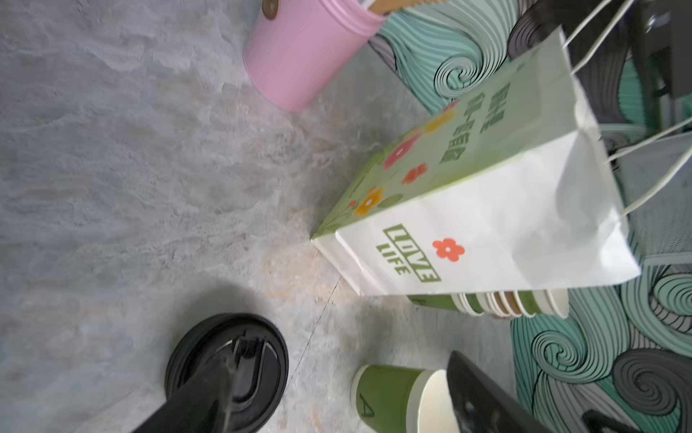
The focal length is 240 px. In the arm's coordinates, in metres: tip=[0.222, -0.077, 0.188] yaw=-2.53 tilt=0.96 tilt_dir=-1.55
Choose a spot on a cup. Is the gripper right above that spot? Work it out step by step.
Cup: at (400, 399)
Where the gripper would land: (233, 325)
Offset right in the picture ≈ 0.163 m
Offset up in the picture ≈ -0.074 m
Picture right, in the arm's axes = (cos(yaw), sin(yaw)) = (cos(-2.53), sin(-2.53)) = (-0.819, -0.574)
Picture up, in the arm's axes = (-sin(yaw), cos(yaw)) = (0.574, -0.819)
Move = offset right × picture right + offset up × picture up = 0.163 × (-0.819, -0.574) + (-0.074) × (0.574, -0.819) = (-0.176, -0.033) m
Target = tip + move = (0.222, -0.077) + (-0.176, -0.033) = (0.046, -0.110) m
Distance to move = √((-0.176)² + (-0.033)²) = 0.179 m
Lined up (within 0.02 m)? 0.179 ≥ 0.02, so no
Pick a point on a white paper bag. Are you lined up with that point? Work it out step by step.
White paper bag: at (486, 205)
Where the gripper would land: (233, 325)
Offset right in the picture ≈ 0.112 m
Offset up in the picture ≈ 0.079 m
Picture right, in the arm's axes = (cos(yaw), sin(yaw)) = (cos(-2.53), sin(-2.53)) = (-0.819, -0.574)
Picture up, in the arm's axes = (-sin(yaw), cos(yaw)) = (0.574, -0.819)
Move = offset right × picture right + offset up × picture up = 0.112 × (-0.819, -0.574) + 0.079 × (0.574, -0.819) = (-0.046, -0.129) m
Target = tip + move = (0.222, -0.077) + (-0.046, -0.129) = (0.176, -0.206) m
Distance to move = √((-0.046)² + (-0.129)²) = 0.137 m
Lined up (within 0.02 m)? 0.137 ≥ 0.02, so no
